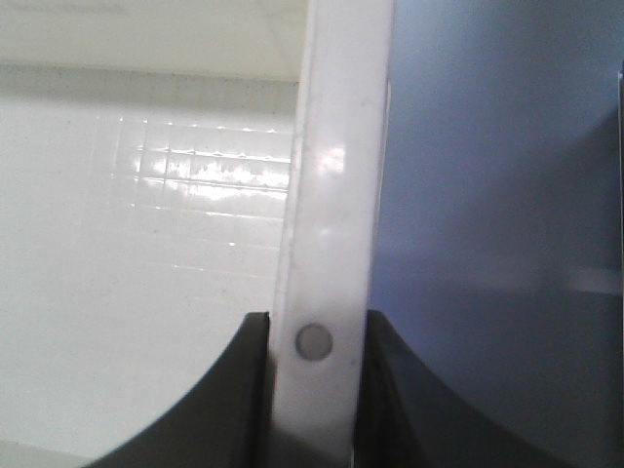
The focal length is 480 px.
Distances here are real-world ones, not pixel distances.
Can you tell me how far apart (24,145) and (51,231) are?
8.8 centimetres

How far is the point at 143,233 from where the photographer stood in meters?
0.384

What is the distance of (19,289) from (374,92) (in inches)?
17.14

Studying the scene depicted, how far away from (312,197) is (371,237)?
0.043 feet

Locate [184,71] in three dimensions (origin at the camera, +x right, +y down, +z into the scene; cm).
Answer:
(-9.8, -11.4, 37.6)

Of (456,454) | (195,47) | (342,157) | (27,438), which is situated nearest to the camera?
(456,454)

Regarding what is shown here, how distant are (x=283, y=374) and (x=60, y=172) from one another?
1.400 feet

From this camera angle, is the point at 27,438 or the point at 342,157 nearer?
the point at 342,157

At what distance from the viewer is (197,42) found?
0.273m

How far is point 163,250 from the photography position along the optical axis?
0.376m

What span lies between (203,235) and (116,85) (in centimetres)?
17.0

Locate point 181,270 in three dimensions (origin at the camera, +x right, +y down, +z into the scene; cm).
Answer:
(-9.9, 4.0, 37.1)

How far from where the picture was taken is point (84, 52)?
0.351 meters

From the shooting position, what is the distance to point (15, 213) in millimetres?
437

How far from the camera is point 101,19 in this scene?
0.264 meters

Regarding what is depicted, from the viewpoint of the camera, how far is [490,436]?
0.226 feet

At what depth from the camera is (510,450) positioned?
0.065m

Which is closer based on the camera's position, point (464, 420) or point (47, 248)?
point (464, 420)

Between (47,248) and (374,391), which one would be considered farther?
(47,248)

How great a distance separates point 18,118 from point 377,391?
47.7 cm

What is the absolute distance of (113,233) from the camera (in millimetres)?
403

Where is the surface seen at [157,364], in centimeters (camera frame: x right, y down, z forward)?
(-11.3, 10.7, 35.5)

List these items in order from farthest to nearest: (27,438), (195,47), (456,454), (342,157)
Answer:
(27,438) → (195,47) → (342,157) → (456,454)
